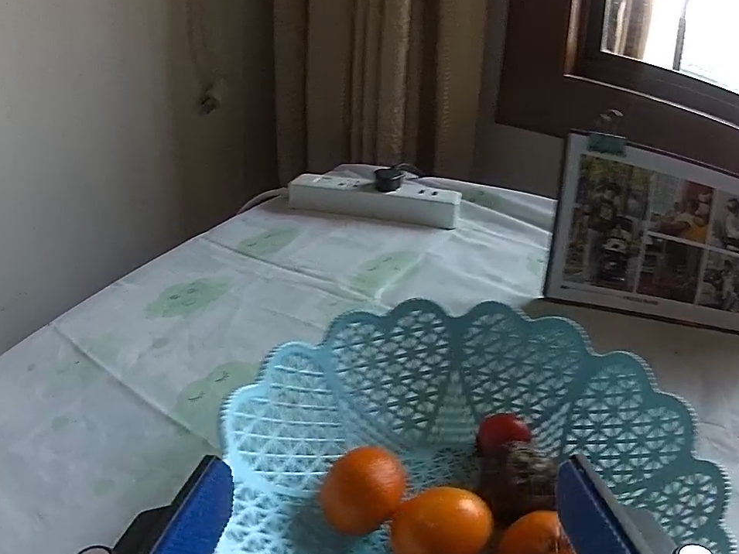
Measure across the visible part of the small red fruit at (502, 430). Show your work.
Physical size ≈ 2.6 cm
Edge pixels: (476, 439), (524, 423)
Size in the image = √((524 - 476)² + (439 - 423)²) = 51 px
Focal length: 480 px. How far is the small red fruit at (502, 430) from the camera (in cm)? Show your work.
Depth = focal length × physical size / size in the image = 480 × 2.6 / 51 = 24.5 cm
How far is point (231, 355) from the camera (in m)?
0.300
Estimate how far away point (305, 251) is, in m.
0.424
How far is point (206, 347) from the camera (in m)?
0.304
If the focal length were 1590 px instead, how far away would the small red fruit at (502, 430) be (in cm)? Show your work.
Depth = focal length × physical size / size in the image = 1590 × 2.6 / 51 = 81.1 cm
